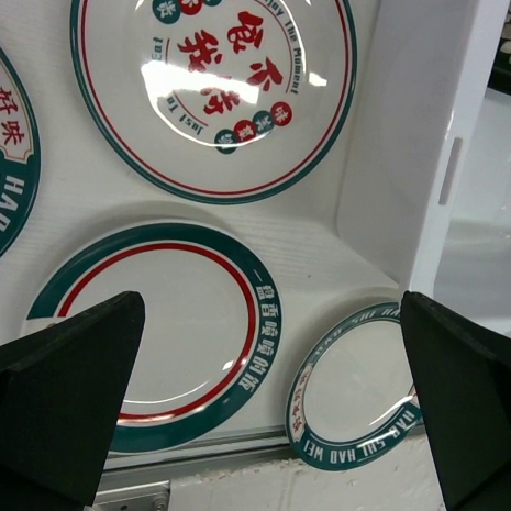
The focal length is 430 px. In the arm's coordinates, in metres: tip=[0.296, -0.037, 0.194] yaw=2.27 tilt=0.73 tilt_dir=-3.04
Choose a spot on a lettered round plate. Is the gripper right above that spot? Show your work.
Lettered round plate: pixel (217, 85)
Spot straight below the gripper: (163, 206)
Gap right in the image: about 0.045 m
Gap up in the image: about 0.083 m
Image right, in the arm's axes = (cos(yaw), sin(yaw)) = (cos(2.27), sin(2.27)) = (-0.644, 0.765)
Image up, in the arm's axes = (-sin(yaw), cos(yaw)) = (-0.765, -0.644)
Move = gap right * image right + gap up * image up = 0.045 * (-0.644, 0.765) + 0.083 * (-0.765, -0.644) = (-0.092, -0.019) m
Target = tip + move = (0.296, -0.037) + (-0.092, -0.019) = (0.204, -0.056) m
Length of the move = sqrt((-0.092)^2 + (-0.019)^2) = 0.094 m
Lined up (within 0.02 m)? 0.094 >= 0.02, so no
